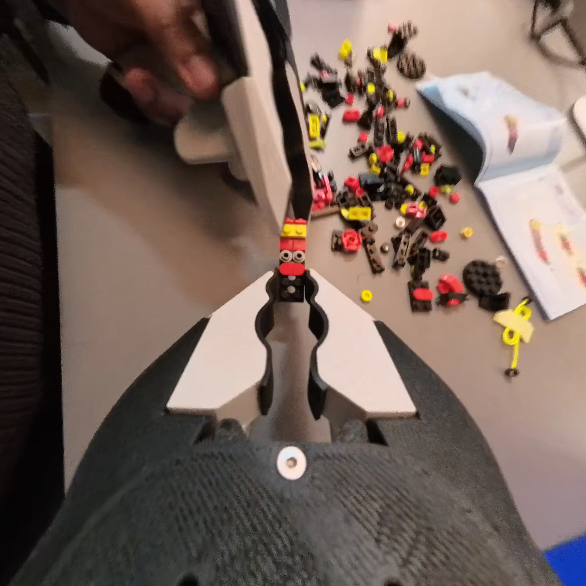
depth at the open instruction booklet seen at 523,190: 238 millimetres.
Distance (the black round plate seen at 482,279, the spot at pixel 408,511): 214 millimetres.
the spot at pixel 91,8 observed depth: 130 millimetres.
